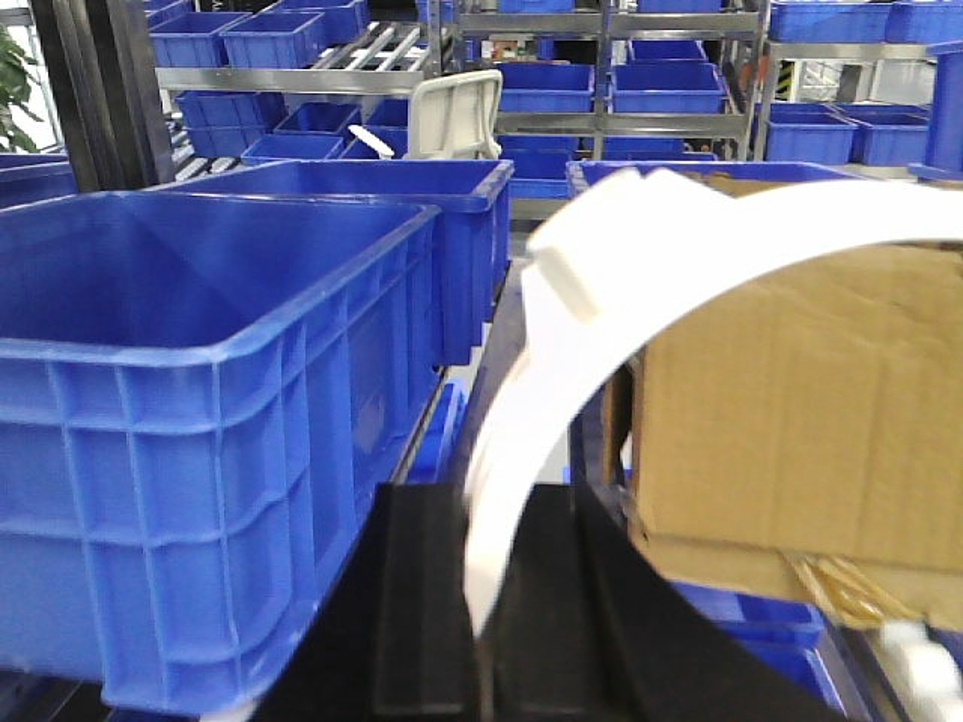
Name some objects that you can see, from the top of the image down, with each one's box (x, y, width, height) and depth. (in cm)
blue plastic bin: [164, 159, 348, 207]; 69.8 cm
blue plastic bin: [0, 193, 436, 523]; 27.4 cm
cardboard box: [632, 247, 331, 382]; 36.0 cm

